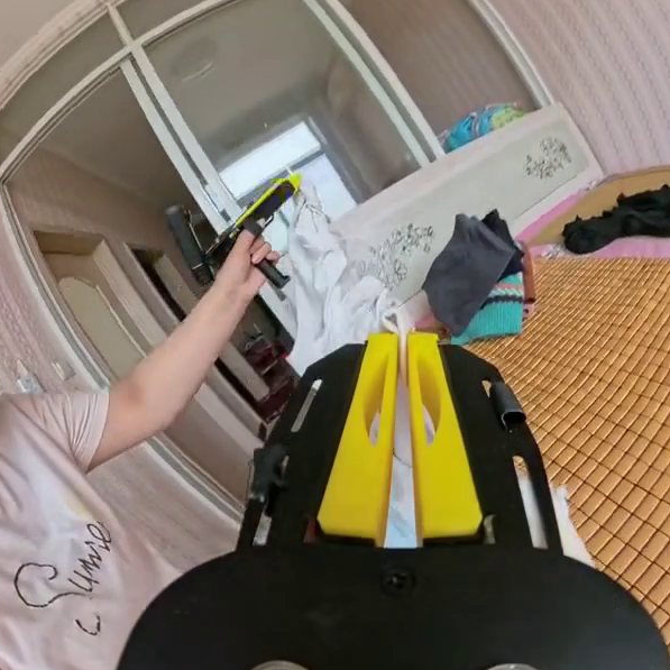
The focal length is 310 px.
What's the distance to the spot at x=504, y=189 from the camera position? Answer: Around 129.9 centimetres
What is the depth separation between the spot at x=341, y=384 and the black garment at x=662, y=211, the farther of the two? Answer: Around 52.9 centimetres
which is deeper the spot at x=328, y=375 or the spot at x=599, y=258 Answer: The spot at x=599, y=258
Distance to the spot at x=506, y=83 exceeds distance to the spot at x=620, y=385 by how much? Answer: Around 90.8 centimetres
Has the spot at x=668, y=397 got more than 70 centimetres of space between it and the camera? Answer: No
